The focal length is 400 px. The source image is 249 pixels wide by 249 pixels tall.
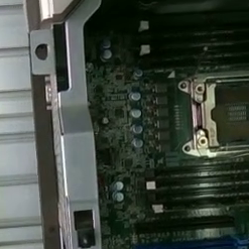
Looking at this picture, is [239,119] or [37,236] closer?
[37,236]

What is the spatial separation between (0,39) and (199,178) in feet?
0.718

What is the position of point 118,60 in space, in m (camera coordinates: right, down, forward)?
(-0.006, -0.055, 0.362)

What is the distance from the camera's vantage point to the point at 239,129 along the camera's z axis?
375 mm

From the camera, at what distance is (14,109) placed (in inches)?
14.08

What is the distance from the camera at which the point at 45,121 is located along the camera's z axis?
0.347 meters

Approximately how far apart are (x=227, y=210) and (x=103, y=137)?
5.07 inches

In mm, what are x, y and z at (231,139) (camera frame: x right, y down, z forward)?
(93, 14, 373)

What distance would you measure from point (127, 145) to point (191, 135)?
0.057 meters

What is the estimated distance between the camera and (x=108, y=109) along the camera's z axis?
357 millimetres

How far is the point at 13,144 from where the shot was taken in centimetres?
35.5

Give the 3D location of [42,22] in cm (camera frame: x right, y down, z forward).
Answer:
(-4.5, -5.5, 21.9)

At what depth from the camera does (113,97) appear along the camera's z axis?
1.177 feet

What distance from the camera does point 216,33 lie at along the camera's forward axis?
1.243 ft

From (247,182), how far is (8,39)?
25.1 cm

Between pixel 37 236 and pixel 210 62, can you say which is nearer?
pixel 37 236

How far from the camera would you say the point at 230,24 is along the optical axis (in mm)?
382

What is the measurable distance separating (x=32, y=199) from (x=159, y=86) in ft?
0.499

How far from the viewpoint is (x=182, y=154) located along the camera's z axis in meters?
0.366

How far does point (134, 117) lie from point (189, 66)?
0.067m
